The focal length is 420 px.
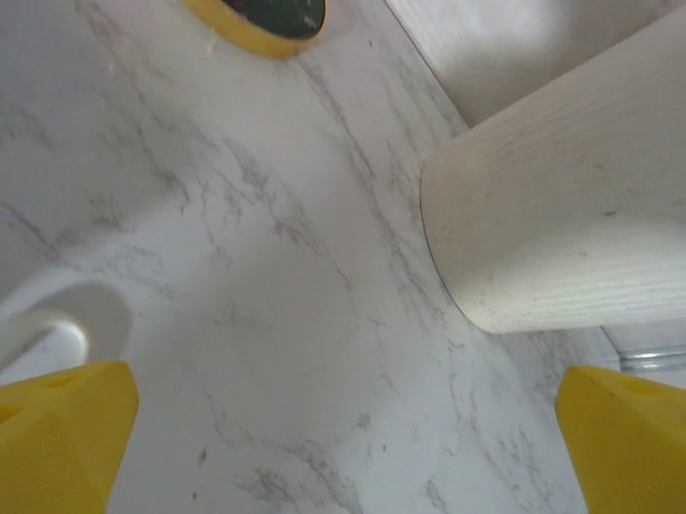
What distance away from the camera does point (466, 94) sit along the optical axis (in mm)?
543

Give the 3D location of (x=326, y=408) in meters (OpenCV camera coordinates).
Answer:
(-0.009, 0.095, 0.260)

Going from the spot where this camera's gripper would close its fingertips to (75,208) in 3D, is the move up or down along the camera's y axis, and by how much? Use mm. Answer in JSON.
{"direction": "up", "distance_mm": 51}

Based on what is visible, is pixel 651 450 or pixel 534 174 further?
pixel 534 174

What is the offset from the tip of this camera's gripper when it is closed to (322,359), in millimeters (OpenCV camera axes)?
(-13, 37, 173)

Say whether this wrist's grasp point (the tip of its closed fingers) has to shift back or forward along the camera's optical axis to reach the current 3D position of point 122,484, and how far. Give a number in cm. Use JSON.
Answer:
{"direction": "forward", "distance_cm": 7.5}

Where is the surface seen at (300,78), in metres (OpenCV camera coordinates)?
(-0.032, -0.139, 0.328)

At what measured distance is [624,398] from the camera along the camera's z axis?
0.249 feet

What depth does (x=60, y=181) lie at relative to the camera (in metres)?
0.19

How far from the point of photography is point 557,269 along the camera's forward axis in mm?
329

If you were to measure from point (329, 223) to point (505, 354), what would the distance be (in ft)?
0.91

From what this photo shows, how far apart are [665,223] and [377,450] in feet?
0.80

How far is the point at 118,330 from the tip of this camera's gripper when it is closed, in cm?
13.6

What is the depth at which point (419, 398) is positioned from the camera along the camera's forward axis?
1.081 ft

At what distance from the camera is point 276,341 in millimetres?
246

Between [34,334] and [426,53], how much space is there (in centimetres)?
50.7

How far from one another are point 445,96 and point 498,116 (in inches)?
6.18

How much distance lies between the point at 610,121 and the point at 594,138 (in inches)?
0.57

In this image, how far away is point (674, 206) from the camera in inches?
10.50

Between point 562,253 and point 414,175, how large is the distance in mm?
158

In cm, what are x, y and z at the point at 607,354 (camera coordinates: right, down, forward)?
(48.5, 18.2, 75.9)

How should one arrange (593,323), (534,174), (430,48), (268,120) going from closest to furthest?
(268,120) → (534,174) → (593,323) → (430,48)

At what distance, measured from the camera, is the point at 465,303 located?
1.311 ft

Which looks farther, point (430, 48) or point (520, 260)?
point (430, 48)

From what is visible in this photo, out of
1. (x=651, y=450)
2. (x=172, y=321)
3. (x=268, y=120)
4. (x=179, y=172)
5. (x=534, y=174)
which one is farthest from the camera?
(x=534, y=174)

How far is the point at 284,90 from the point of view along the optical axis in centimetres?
31.2
